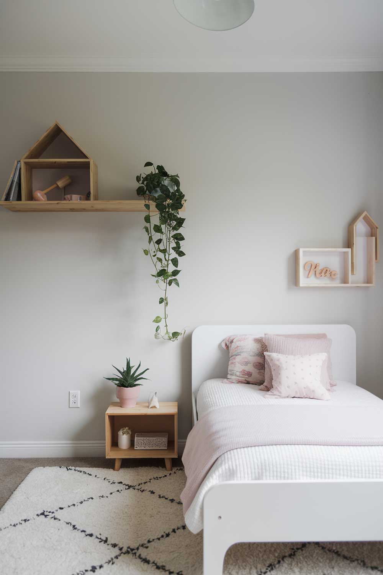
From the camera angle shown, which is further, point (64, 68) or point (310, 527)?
point (64, 68)

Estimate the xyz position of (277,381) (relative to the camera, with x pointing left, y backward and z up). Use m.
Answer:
(-0.48, -2.20, -0.53)

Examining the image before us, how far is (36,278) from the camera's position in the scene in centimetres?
271

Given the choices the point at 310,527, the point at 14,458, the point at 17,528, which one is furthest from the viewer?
the point at 14,458

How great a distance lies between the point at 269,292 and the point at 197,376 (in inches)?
30.4

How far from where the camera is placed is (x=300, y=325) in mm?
2697

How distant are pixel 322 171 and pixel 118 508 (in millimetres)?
2462

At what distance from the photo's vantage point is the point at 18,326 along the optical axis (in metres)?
2.72

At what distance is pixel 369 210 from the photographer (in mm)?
2777

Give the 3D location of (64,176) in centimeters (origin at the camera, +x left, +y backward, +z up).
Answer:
(88, -270, 77)

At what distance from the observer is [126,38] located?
8.15 ft

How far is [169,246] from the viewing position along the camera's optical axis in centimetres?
264

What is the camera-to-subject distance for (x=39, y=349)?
272 centimetres

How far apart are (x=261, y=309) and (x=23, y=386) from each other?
5.71 ft

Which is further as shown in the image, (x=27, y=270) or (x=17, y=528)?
(x=27, y=270)

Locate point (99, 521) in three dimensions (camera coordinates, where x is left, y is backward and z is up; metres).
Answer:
(0.45, -1.89, -1.13)

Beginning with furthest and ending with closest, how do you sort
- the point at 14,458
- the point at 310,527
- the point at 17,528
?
the point at 14,458 → the point at 17,528 → the point at 310,527

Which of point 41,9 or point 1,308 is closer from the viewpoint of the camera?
point 41,9

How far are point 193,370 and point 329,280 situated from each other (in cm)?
114

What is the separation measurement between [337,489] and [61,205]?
211 centimetres

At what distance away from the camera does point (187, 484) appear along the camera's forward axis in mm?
1611

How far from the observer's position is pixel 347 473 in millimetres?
1457

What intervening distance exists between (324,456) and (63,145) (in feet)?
8.04
